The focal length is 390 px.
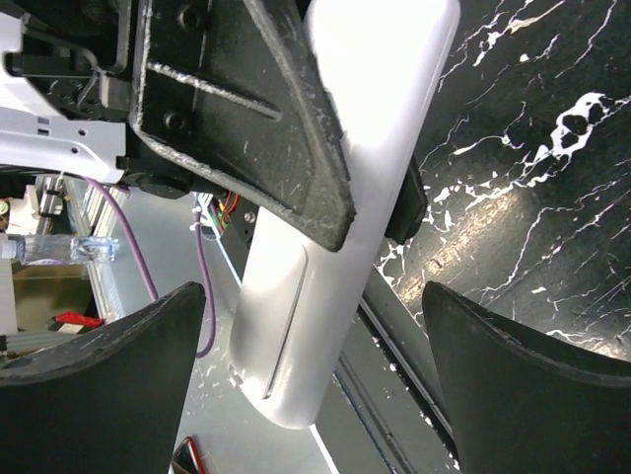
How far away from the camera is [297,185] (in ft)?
0.309

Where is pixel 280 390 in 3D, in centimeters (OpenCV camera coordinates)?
(-1.3, 4.9, 12.5)

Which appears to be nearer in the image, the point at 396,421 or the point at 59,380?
the point at 59,380

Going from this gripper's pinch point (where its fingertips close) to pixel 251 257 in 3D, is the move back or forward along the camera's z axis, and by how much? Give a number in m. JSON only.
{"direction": "back", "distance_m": 0.021}

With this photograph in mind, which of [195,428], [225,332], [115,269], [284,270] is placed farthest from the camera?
[115,269]

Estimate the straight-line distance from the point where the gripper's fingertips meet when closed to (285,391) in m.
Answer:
0.039

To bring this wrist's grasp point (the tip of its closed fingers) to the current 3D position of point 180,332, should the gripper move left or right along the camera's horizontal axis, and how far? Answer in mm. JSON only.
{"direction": "left", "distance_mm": 42}

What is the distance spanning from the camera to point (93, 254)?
793mm

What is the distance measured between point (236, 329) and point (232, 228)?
0.377m

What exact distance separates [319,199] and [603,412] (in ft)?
0.208

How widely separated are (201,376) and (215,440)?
0.087 meters

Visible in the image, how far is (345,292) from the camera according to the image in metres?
0.111

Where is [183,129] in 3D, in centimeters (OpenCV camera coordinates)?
(-4.4, -3.6, 12.6)

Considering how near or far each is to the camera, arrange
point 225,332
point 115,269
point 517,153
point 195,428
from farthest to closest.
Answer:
point 115,269 > point 195,428 > point 225,332 > point 517,153

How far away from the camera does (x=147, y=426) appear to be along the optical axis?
9.8cm

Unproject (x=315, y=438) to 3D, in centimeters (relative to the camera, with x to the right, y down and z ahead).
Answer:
(-0.3, 20.1, 39.1)

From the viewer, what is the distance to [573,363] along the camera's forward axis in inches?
2.78

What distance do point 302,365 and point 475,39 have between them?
0.291 meters

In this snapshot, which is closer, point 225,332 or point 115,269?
point 225,332

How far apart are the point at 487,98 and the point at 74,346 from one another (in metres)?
0.302

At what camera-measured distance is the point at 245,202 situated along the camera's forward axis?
475 mm

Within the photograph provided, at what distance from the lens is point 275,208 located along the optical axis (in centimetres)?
9.9

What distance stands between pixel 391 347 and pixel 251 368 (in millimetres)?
235

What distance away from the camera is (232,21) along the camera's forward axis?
107 mm

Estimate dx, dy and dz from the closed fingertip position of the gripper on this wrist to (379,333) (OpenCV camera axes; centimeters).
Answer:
(5.6, 6.4, 20.2)

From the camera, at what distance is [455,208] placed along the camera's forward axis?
30.4 cm

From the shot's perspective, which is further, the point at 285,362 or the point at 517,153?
the point at 517,153
